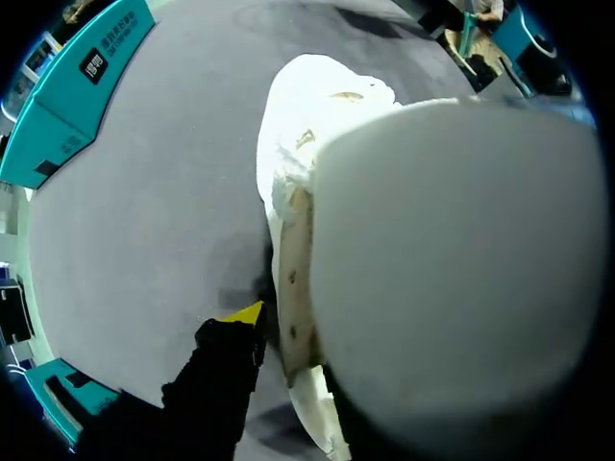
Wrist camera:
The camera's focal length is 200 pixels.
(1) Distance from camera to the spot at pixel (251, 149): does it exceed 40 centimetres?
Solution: No
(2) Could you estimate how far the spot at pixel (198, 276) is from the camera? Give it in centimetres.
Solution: The camera is 14.8 centimetres from the spot at pixel (198, 276).
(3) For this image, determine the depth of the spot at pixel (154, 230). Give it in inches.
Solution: Roughly 5.9 inches.
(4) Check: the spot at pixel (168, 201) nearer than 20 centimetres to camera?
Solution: Yes
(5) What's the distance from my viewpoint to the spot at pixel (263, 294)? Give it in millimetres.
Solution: Approximately 151 millimetres.
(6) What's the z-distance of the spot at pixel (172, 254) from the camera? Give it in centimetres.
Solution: 14.8 centimetres from the camera.
